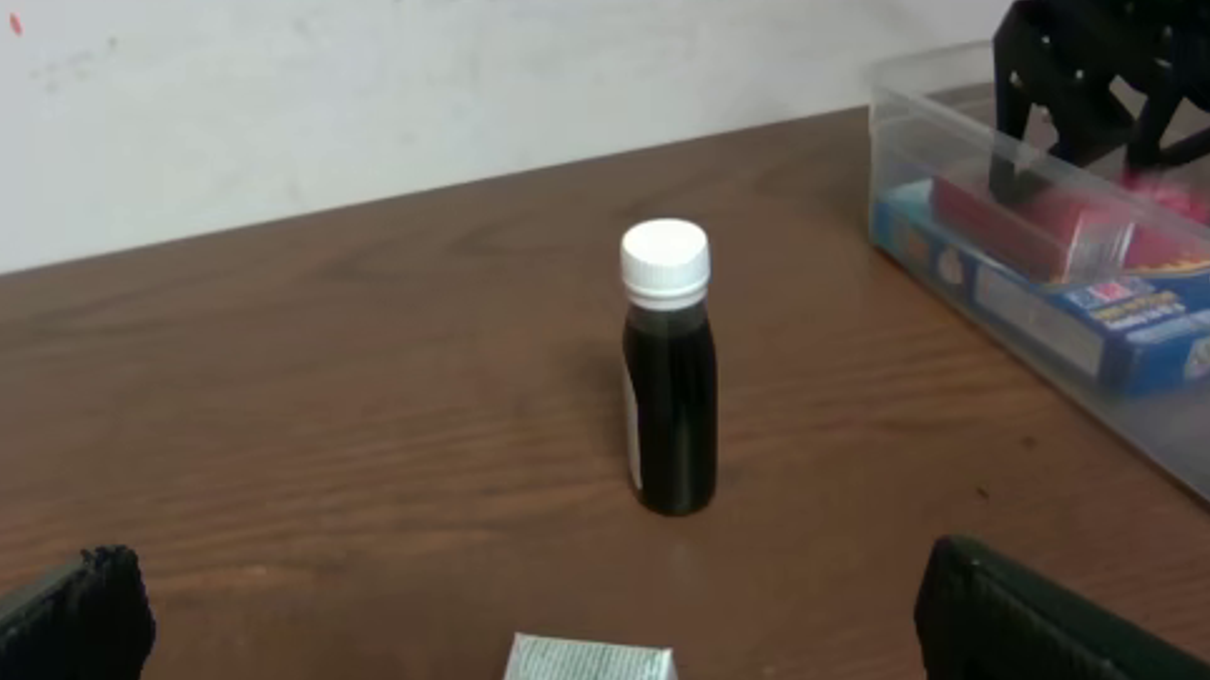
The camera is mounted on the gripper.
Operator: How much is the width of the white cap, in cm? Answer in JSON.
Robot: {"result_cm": 3.0}
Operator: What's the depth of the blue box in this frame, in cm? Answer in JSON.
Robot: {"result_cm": 29.2}
